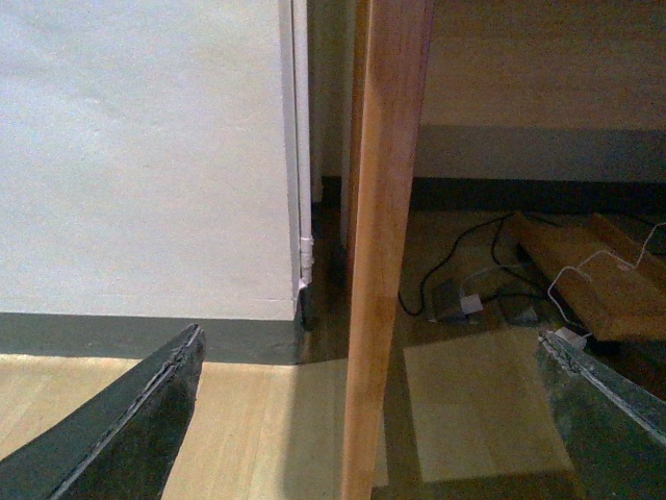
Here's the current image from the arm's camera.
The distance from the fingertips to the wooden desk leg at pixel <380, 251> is 9 inches.
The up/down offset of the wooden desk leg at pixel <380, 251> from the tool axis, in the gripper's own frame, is 4 inches down.
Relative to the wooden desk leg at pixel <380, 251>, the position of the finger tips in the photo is lower.
